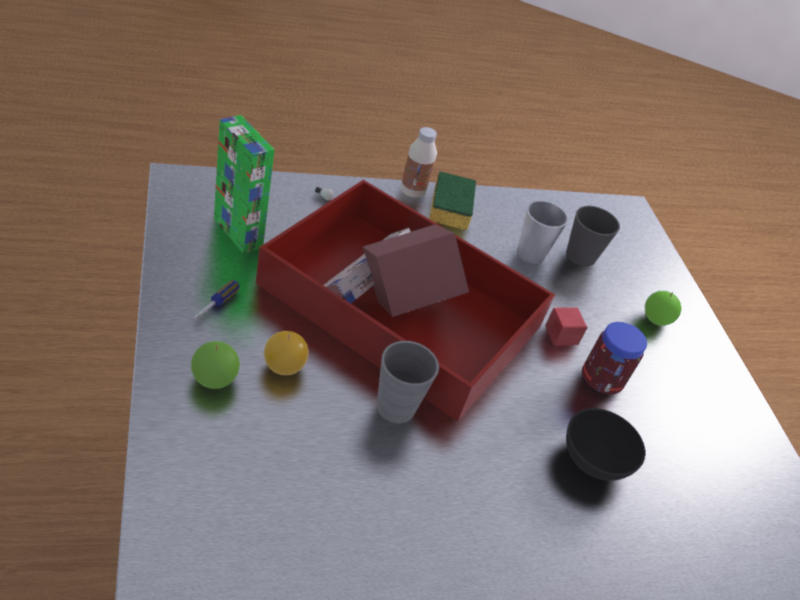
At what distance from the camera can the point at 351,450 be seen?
1.070 meters

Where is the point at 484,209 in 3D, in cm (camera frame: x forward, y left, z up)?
(151.7, -15.8, 16.9)

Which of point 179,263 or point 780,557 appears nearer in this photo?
point 780,557

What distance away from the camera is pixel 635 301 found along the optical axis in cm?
141.4

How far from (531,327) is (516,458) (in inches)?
8.65

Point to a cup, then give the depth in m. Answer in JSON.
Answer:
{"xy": [408, 369], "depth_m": 1.124}

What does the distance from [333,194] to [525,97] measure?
194.1 cm

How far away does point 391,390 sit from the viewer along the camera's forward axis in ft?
3.494

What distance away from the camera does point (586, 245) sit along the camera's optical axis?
1415 millimetres

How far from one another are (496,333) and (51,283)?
4.063ft

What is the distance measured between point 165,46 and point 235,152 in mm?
1916

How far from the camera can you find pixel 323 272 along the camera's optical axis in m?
1.299

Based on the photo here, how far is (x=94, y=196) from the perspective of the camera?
7.386ft

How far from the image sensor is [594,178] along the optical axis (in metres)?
2.852

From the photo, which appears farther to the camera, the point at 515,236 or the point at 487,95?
the point at 487,95

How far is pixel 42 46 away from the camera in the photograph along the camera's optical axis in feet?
8.962

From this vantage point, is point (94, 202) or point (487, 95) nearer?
point (94, 202)

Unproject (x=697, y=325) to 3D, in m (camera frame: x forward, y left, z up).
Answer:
(1.402, -0.514, -0.044)
